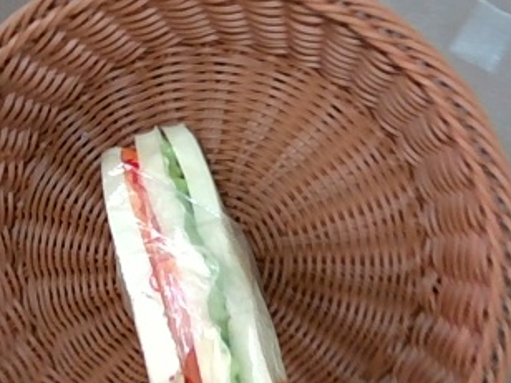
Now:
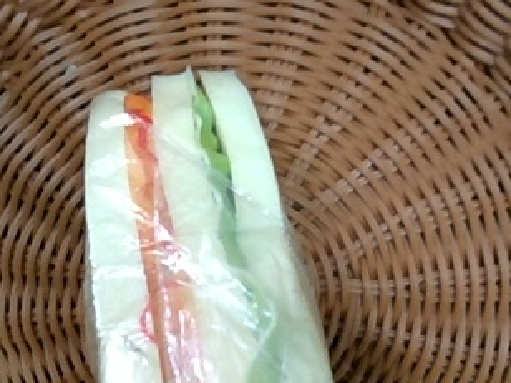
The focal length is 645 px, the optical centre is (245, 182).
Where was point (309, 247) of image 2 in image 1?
[251, 221]
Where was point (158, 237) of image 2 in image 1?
[152, 236]
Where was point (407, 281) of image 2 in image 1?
[316, 232]
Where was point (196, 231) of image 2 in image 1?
[172, 228]
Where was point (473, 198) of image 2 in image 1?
[349, 173]
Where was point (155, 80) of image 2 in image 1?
[136, 138]
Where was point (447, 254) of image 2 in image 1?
[338, 211]
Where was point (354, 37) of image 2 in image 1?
[257, 84]
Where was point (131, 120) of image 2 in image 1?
[127, 167]
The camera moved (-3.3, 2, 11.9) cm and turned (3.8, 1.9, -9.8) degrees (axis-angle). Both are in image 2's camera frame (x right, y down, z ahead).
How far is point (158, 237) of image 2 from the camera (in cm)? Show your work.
In image 1: (152, 236)
Lens distortion: small
Without the rotation = (152, 236) rotated by (-3.8, -1.9, 9.8) degrees = (118, 261)
Parallax in x = 118 − 158 = -40 px
Pixels from centre = 118 − 245 = -127 px
Depth = (focal length × move right − pixels from centre × move ahead) ÷ parallax = (645 × (-3.3) − (-127) × 11.9) ÷ (-40) = (-2128.5 − (-1511.3)) ÷ (-40) = -617.2 ÷ (-40) = 15.4 cm
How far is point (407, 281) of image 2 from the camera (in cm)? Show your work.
In image 1: (316, 232)
Lens distortion: small
Without the rotation = (316, 232) rotated by (-3.8, -1.9, 9.8) degrees = (282, 285)
Parallax in x = 282 − 407 = -125 px
Pixels from centre = 282 − 245 = 37 px
Depth = (focal length × move right − pixels from centre × move ahead) ÷ parallax = (645 × (-3.3) − 37 × 11.9) ÷ (-125) = (-2128.5 − 440.3) ÷ (-125) = -2568.8 ÷ (-125) = 20.6 cm
